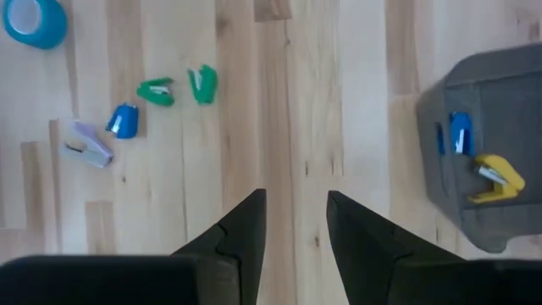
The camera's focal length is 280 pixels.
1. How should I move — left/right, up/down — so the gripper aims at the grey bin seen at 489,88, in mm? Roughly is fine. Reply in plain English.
Before approaching the grey bin seen at 489,88, the arm must first move 193 mm to the right and 24 mm up.
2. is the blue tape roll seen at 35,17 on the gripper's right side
No.
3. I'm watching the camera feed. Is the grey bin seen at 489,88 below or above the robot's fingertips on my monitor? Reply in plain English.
The grey bin seen at 489,88 appears above the robot's fingertips in the photo.
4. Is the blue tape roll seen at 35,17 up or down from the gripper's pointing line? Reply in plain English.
In the gripper's frame, pointing straight at the blue tape roll seen at 35,17 requires the gripper to move up.
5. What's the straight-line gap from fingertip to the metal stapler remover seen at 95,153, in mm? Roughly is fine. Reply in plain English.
From the fingertips, the distance to the metal stapler remover seen at 95,153 comes to 300 mm.
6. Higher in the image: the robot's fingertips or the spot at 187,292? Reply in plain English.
The robot's fingertips are higher in the image.
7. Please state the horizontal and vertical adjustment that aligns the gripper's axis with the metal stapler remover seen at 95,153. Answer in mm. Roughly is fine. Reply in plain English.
To center the metal stapler remover seen at 95,153 on the tool axis, the gripper moves 216 mm to the left and 55 mm down.
